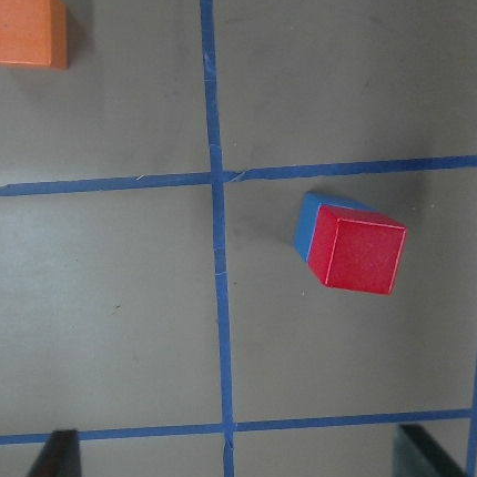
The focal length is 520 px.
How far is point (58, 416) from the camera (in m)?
0.487
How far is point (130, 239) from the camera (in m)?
0.442
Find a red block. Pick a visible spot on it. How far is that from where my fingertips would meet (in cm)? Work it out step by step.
Where the fingertips would meet: pixel (233, 438), depth ≈ 16.0 cm
Red block: pixel (356, 246), depth ≈ 34.6 cm
Ahead = object depth − fingertip depth = 34.6 − 16.0 = 18.6 cm
Right of the fingertips ≈ 9.6 cm
Down from the fingertips ≈ -6.2 cm
Distance = √(ahead² + right² + down²) = √(18.6² + 9.6² + (-6.2)²) = 21.8 cm
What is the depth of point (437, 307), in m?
0.461
